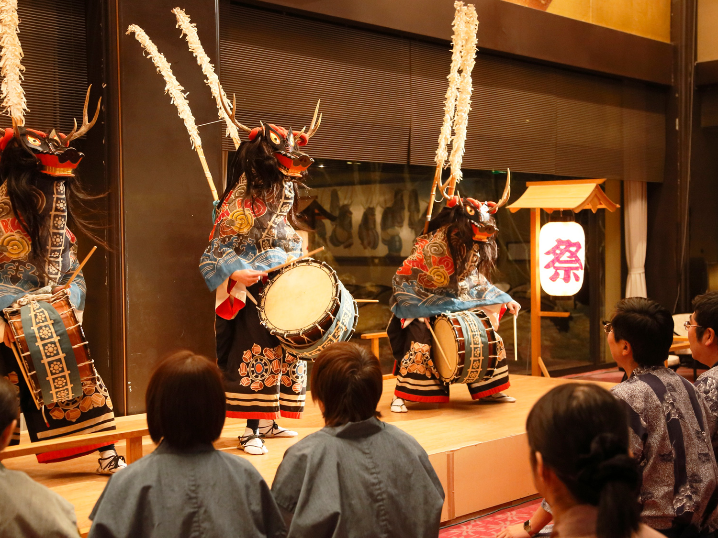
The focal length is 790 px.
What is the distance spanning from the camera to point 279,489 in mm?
1817

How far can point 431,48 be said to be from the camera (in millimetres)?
5980

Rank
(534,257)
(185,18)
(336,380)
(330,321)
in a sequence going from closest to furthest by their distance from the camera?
(336,380), (330,321), (185,18), (534,257)

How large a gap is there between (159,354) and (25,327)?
146cm

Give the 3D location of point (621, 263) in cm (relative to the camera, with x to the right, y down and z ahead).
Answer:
(272, -5, 830)

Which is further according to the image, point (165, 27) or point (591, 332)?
point (591, 332)

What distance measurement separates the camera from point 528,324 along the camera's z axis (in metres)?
7.73

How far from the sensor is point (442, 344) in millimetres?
4430

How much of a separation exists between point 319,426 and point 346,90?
8.08ft

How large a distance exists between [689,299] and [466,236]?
4.45 meters

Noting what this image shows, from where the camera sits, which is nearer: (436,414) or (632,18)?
(436,414)

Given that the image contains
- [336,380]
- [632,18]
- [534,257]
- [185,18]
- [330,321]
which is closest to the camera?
[336,380]

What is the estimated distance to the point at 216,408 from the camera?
5.46ft

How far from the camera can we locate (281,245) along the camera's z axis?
3.64m

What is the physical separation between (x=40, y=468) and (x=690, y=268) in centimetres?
673

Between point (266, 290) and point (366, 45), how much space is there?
2706 mm

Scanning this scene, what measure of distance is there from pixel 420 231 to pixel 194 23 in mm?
2874

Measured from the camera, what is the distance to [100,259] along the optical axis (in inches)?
170

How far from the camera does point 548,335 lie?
7865mm

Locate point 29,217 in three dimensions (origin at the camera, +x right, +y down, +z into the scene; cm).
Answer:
(-127, -20, 302)

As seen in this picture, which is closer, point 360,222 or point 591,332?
point 360,222

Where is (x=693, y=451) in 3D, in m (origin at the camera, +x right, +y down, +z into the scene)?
(0.92, 0.50, 2.20)

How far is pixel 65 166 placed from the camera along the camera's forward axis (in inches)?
120
